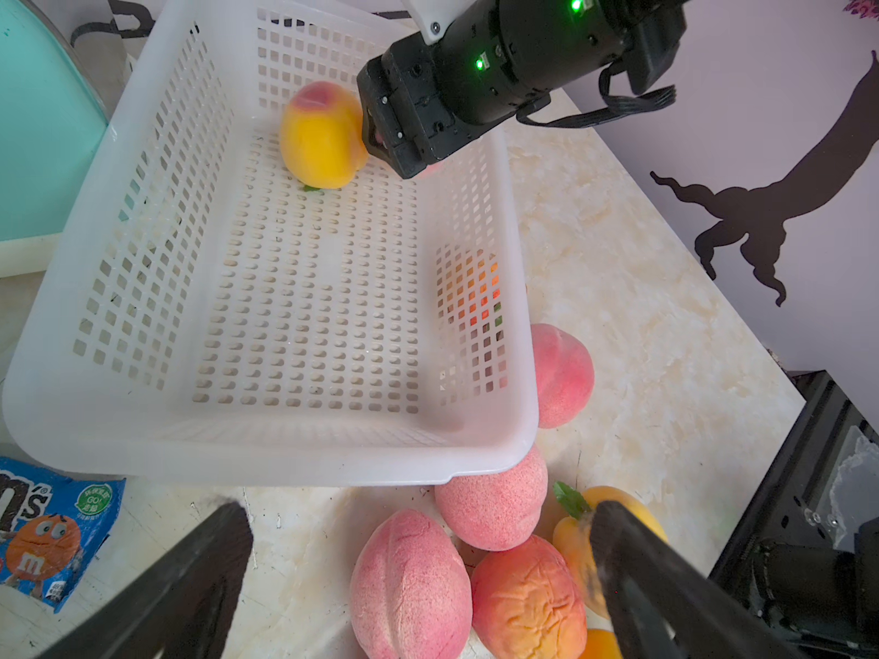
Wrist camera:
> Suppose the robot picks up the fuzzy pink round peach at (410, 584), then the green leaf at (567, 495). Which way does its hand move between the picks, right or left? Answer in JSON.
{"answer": "right"}
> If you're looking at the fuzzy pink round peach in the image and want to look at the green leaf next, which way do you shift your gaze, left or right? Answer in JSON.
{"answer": "right"}
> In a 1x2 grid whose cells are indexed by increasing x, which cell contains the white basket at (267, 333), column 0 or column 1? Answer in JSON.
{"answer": "column 0"}
